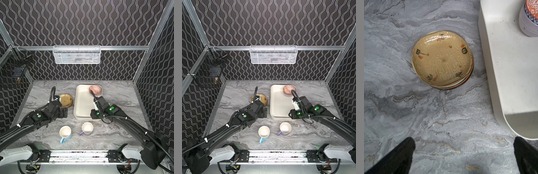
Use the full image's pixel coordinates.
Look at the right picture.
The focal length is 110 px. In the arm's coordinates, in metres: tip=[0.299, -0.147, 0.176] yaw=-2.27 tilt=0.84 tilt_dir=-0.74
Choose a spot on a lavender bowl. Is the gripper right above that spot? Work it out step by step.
Lavender bowl: pixel (532, 29)
Going straight down, the gripper lands at: (460, 135)
Offset right in the picture ≈ 0.201 m
Offset up in the picture ≈ 0.254 m
Picture right, in the arm's axes = (cos(yaw), sin(yaw)) = (cos(-2.27), sin(-2.27)) = (-0.644, -0.765)
Picture up, in the arm's axes = (-sin(yaw), cos(yaw)) = (0.765, -0.644)
Move = offset right × picture right + offset up × picture up = 0.201 × (-0.644, -0.765) + 0.254 × (0.765, -0.644) = (0.065, -0.317) m
Goal = tip + move = (0.299, -0.147) + (0.065, -0.317) = (0.364, -0.464) m
Length of the move = √(0.065² + (-0.317)²) = 0.324 m
Lined up (within 0.02 m)? 0.324 ≥ 0.02, so no
